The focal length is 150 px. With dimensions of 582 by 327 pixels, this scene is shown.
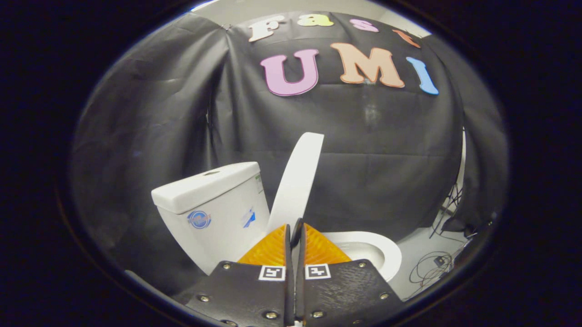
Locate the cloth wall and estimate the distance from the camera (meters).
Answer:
[386, 150], 0.309 meters

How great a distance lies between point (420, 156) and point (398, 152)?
0.235 feet

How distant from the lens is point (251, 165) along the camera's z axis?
0.23 m

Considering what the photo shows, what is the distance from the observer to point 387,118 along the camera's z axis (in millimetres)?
295

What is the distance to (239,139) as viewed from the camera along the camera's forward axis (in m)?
0.39

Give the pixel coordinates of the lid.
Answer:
[297,181]

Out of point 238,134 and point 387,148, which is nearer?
point 387,148

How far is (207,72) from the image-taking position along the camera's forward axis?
0.28m

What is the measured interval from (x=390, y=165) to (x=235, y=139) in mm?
410

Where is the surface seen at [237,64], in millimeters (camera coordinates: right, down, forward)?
(-195, -412, 355)

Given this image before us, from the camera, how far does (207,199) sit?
136mm

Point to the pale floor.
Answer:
[420,247]

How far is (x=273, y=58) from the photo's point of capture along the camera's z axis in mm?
328

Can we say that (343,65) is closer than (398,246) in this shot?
Yes

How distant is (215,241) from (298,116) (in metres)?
0.35

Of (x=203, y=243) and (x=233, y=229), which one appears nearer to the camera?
(x=203, y=243)

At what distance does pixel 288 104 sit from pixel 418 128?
1.175 feet

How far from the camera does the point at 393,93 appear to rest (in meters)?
0.27

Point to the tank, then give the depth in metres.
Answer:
[213,204], 0.144 metres

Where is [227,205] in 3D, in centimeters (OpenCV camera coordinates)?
(-8.3, 5.1, 16.5)

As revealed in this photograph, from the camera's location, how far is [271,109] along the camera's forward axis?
1.201 feet

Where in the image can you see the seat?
[386, 254]
